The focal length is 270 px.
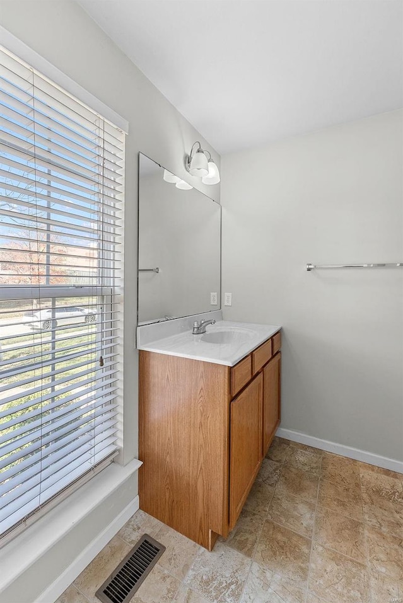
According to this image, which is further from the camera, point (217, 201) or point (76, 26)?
point (217, 201)

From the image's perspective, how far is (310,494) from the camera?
1.60 metres

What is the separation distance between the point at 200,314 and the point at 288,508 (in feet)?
4.29

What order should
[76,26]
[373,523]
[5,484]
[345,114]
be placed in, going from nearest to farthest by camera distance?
[5,484] → [76,26] → [373,523] → [345,114]

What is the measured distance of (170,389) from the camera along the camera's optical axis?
4.51ft

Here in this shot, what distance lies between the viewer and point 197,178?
2.05 metres

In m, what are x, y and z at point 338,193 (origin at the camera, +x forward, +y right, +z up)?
(1.95, 0.99, 0.78)

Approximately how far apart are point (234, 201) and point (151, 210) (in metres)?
1.01

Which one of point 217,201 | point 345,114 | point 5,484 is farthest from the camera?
point 217,201

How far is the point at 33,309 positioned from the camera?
1015 mm

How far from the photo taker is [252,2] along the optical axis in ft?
3.69

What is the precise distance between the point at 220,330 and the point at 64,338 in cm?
112

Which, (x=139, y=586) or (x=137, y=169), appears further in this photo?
(x=137, y=169)

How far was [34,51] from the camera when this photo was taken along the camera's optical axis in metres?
0.97

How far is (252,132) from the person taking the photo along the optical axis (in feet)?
6.67

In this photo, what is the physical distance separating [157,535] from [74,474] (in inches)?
22.0

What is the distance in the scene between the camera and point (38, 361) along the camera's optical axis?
1.04m

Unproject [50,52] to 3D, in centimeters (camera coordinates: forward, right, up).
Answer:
(104, -58, 96)

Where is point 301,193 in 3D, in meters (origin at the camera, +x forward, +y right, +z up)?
(2.07, 0.77, 0.83)

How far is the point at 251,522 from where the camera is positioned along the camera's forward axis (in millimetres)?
1415

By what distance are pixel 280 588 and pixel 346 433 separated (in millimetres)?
1155

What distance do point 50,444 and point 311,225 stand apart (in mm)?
2074
